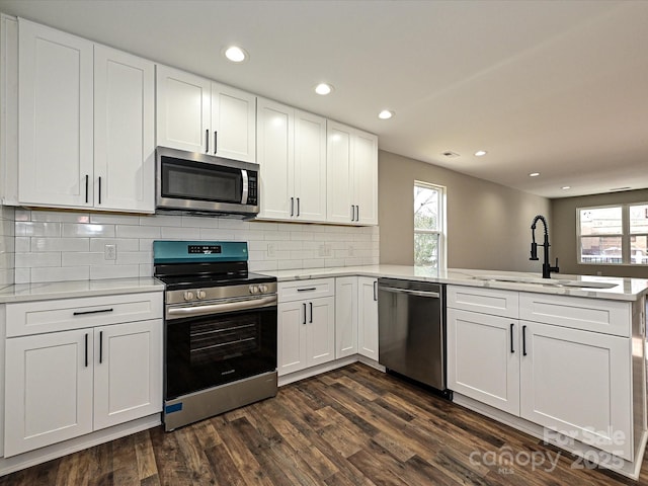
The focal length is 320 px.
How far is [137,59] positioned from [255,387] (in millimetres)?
2444

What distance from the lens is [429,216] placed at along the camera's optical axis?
16.6ft

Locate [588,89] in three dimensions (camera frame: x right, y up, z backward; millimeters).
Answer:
(2154, 1248, -2590)

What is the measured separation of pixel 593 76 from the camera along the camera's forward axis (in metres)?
2.39

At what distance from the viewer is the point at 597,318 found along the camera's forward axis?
166 cm

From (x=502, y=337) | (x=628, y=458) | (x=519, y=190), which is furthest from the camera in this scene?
(x=519, y=190)

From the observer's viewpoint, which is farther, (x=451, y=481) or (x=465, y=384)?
(x=465, y=384)

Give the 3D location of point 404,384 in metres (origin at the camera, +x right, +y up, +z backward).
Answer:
(0.67, -1.18, -2.67)

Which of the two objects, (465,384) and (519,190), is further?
(519,190)

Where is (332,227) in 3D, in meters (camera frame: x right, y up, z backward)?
(0.10, 0.18, -3.62)

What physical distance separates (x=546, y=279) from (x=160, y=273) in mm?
2756

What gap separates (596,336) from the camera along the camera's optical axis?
1655mm

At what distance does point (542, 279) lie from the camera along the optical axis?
2146 mm

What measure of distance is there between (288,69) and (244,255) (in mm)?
1560

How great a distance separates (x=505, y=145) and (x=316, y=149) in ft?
8.36

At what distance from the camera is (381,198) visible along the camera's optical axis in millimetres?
4234

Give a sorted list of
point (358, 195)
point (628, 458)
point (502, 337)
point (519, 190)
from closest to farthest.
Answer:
1. point (628, 458)
2. point (502, 337)
3. point (358, 195)
4. point (519, 190)

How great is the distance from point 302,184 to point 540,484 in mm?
2596

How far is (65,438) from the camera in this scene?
1718mm

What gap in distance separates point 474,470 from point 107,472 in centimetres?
188

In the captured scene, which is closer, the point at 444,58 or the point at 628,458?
the point at 628,458

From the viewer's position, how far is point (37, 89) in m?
1.87

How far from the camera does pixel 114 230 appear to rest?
2.31m
